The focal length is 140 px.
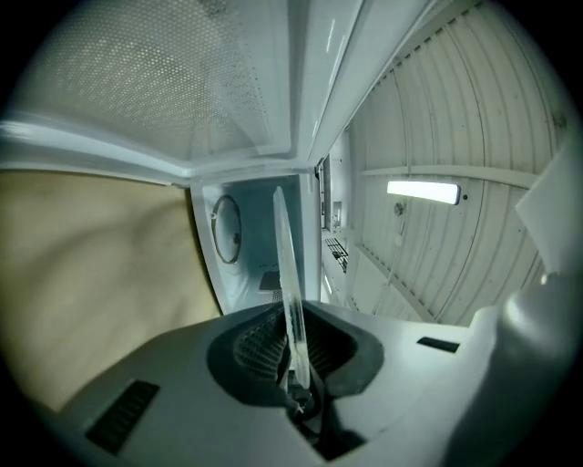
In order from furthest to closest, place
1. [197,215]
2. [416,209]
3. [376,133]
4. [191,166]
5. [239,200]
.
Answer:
1. [376,133]
2. [416,209]
3. [239,200]
4. [197,215]
5. [191,166]

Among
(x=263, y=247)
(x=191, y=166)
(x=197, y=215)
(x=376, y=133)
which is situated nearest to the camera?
(x=191, y=166)

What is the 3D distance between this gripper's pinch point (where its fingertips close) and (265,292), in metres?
0.29

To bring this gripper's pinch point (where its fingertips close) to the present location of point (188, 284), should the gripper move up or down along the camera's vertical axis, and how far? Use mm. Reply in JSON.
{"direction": "down", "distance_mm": 45}

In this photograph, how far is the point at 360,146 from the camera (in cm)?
279.5

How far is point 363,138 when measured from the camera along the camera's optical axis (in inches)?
106.19

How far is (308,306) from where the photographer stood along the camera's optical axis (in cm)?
9.3

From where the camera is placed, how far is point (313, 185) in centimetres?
23.3

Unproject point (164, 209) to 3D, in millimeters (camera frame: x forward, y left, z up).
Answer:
(181, 215, 43)

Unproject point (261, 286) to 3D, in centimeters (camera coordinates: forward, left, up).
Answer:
(39.0, 8.7, -15.6)

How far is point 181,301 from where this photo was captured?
0.20 meters

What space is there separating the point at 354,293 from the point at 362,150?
4113 mm

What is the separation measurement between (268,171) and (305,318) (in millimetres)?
204

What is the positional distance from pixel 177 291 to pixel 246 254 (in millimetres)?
276

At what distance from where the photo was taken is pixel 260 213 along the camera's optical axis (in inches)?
19.40

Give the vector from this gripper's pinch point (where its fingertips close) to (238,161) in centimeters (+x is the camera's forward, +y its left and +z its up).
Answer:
(4.9, 7.6, 14.8)

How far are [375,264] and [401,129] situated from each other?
8.815ft

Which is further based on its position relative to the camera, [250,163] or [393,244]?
[393,244]

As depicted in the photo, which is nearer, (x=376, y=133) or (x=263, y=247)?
(x=263, y=247)

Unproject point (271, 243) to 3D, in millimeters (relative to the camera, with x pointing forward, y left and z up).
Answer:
(528, 75, -33)

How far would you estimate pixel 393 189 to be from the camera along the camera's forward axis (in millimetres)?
1772

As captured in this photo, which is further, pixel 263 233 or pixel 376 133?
pixel 376 133

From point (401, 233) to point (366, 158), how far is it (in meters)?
2.07

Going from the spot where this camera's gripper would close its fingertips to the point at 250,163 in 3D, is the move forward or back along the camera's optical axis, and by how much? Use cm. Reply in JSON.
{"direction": "forward", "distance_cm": 5.9}

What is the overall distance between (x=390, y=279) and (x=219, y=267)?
2.94 meters

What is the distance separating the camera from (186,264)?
0.23 m

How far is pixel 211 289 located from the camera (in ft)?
0.99
